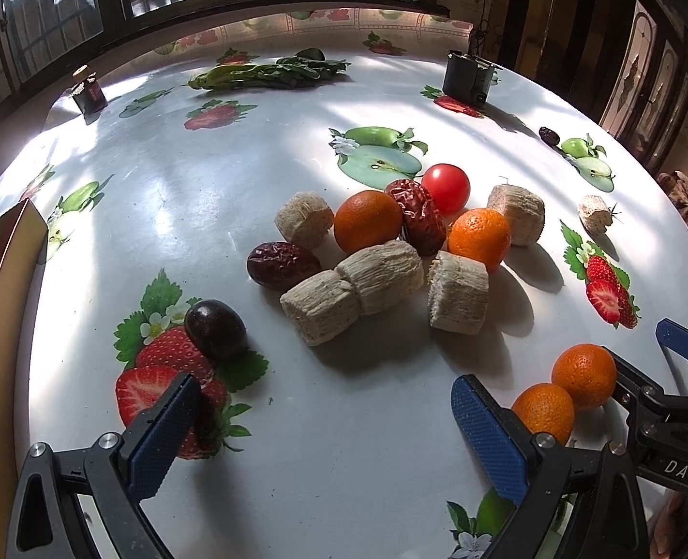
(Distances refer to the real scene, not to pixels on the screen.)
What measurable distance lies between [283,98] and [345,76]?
110 millimetres

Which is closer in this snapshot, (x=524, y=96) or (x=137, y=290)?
(x=137, y=290)

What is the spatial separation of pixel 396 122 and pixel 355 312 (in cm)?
20.4

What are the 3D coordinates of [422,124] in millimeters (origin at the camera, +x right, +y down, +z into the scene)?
(74, -143, 242)

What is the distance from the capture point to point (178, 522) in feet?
0.240

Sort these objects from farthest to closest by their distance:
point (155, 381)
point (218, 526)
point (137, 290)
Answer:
point (137, 290) > point (155, 381) > point (218, 526)

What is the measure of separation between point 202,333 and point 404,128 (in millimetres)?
228

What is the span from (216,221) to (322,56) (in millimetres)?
308

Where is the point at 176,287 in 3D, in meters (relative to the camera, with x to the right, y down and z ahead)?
(-0.085, 0.004, 0.134)

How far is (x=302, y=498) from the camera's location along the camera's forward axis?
0.087 m

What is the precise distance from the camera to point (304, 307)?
0.108m

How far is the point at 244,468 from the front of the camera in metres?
0.091

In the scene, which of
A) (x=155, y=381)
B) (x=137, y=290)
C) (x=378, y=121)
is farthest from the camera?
(x=378, y=121)

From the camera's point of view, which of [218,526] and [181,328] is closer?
[218,526]

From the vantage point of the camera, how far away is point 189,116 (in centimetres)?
25.0

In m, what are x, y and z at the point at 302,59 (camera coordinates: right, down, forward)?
(-0.047, -0.271, 0.290)

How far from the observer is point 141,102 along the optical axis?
305 millimetres

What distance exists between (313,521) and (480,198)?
0.672 ft

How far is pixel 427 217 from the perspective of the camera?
135mm

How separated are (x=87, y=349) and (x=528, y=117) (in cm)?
50.0

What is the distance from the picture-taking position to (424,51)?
43.6 cm

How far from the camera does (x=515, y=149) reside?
0.237 metres
